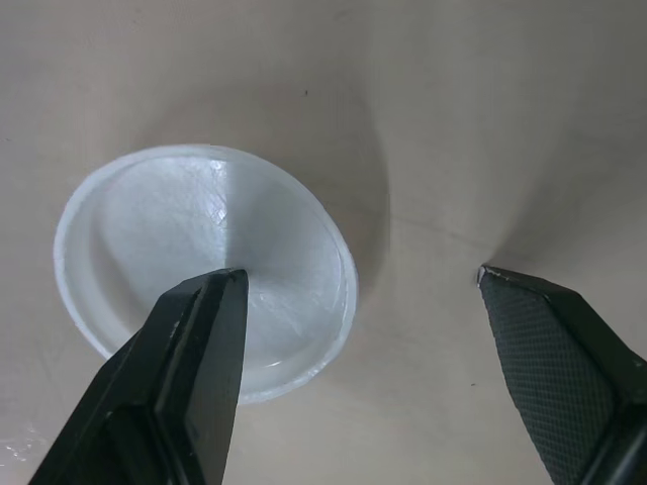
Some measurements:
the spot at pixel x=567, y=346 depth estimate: 2.7 in
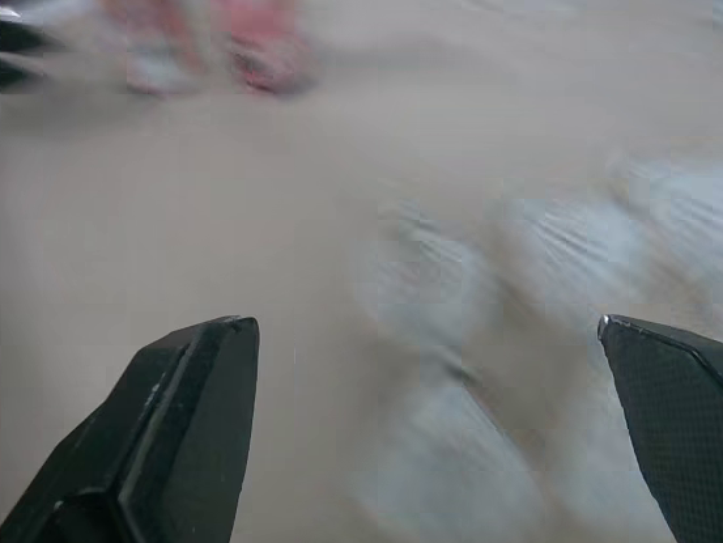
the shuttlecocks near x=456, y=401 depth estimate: 8.7 in
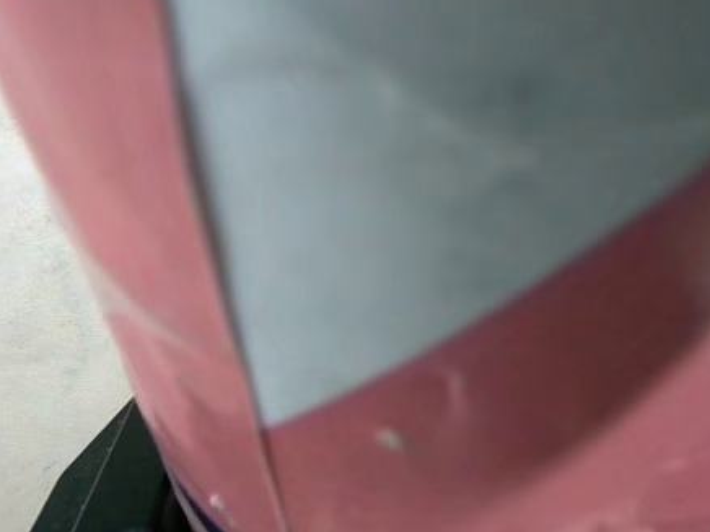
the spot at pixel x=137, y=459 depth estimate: 2.7 in
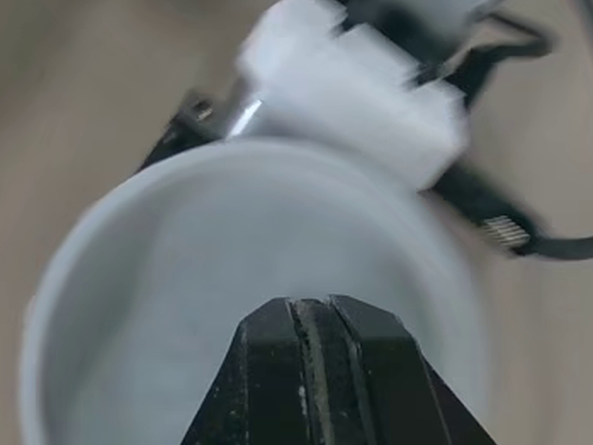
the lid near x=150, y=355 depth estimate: 4.2 in
